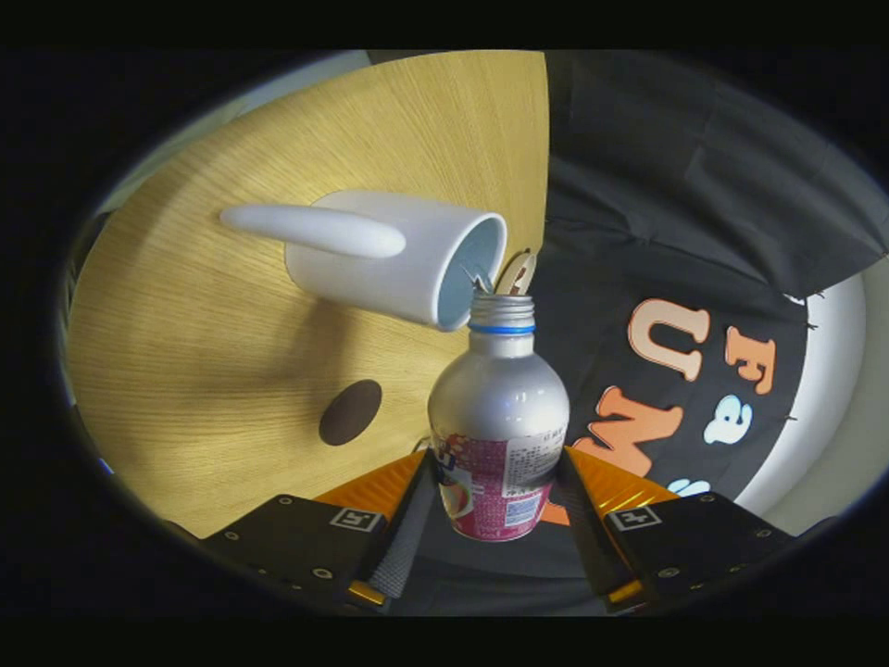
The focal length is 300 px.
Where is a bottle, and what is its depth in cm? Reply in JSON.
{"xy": [498, 408], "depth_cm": 10.5}
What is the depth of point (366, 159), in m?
0.116
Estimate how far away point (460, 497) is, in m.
0.122
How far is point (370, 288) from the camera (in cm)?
10.1
